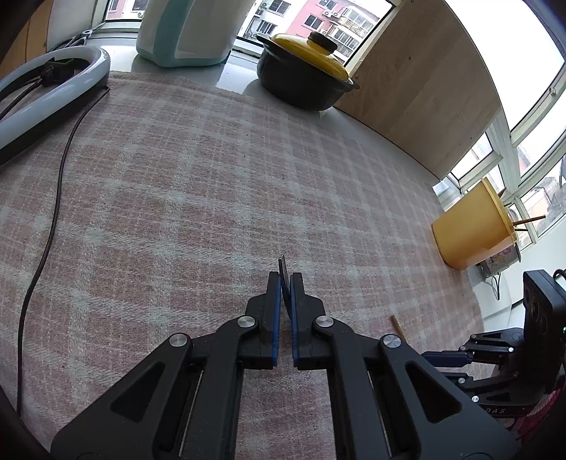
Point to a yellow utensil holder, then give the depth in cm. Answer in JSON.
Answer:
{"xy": [470, 230], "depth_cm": 25.4}

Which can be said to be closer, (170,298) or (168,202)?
(170,298)

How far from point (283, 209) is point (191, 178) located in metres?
0.077

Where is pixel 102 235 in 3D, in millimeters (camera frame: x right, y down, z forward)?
(-109, 7, 97)

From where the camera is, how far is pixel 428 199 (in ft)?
1.349

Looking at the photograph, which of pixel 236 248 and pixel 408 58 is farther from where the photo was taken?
pixel 408 58

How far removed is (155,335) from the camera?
0.291 feet

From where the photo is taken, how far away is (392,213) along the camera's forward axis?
0.896 ft

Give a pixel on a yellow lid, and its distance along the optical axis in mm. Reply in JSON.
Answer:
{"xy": [306, 51], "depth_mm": 240}

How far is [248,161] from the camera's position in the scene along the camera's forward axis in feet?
0.617

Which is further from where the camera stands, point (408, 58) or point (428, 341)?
point (408, 58)

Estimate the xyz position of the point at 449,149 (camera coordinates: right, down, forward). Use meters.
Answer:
(0.547, -0.242, 0.536)

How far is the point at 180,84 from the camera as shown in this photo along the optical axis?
0.207m

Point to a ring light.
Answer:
(55, 91)

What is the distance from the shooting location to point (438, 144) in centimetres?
51.6

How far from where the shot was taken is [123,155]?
129 millimetres

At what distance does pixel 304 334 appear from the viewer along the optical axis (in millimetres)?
76

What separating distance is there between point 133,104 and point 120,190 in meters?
0.115

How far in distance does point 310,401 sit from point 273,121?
0.280m

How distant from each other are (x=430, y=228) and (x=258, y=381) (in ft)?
1.233
